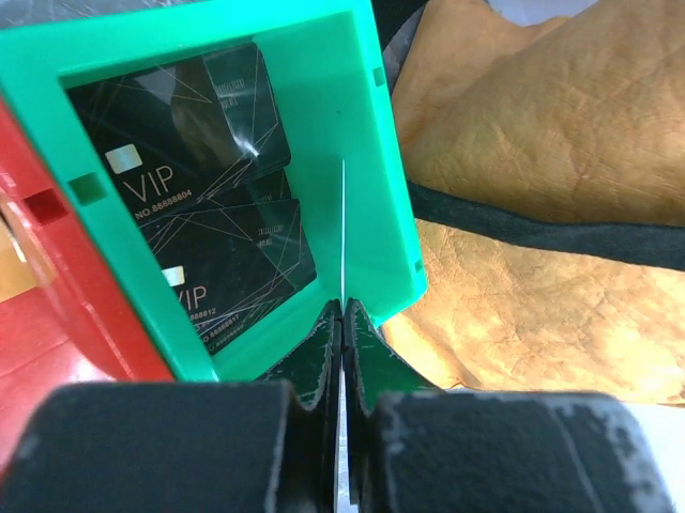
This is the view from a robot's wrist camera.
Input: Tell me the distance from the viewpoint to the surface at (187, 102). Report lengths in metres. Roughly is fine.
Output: The depth is 0.17 meters.
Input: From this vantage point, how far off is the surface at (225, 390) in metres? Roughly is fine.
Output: Estimated at 0.03 meters.
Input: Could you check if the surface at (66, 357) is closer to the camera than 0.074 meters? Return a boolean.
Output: false
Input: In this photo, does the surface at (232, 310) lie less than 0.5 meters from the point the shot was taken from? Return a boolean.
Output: true
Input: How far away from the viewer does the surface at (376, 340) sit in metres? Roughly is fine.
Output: It's about 0.11 meters away.
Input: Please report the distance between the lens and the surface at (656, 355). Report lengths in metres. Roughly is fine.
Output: Around 0.21 meters.
